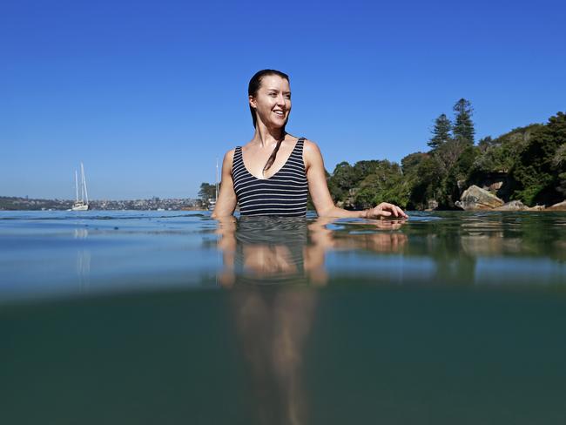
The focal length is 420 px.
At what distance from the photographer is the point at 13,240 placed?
82.5 inches

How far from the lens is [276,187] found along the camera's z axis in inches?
137

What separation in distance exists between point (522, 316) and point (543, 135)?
2918cm

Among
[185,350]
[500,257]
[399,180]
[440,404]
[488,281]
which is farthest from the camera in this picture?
[399,180]

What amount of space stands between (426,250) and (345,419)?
111 cm

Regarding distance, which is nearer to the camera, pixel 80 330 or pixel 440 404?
pixel 440 404

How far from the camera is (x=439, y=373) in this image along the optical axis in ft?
1.63

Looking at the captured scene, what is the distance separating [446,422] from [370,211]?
2406 mm

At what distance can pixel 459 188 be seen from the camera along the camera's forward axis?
109 feet

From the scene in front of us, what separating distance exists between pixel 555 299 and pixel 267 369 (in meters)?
0.58

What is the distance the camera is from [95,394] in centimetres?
46

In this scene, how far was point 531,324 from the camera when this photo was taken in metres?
0.64

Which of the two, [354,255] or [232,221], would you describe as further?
[232,221]

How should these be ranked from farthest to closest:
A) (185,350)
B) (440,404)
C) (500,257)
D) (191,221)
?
1. (191,221)
2. (500,257)
3. (185,350)
4. (440,404)

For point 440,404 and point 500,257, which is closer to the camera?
point 440,404

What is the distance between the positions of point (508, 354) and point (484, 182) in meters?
33.6

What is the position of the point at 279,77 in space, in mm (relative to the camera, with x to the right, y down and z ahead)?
(-26, -1152, 3604)

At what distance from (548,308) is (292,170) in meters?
2.85

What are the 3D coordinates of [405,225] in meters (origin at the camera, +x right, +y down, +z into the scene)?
(0.81, 0.09, 2.77)

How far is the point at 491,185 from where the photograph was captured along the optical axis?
99.4 ft

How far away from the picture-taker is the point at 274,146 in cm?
371

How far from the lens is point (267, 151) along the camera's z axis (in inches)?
144

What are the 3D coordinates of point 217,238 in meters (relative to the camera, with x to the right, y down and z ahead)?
(-0.31, 0.12, 2.00)
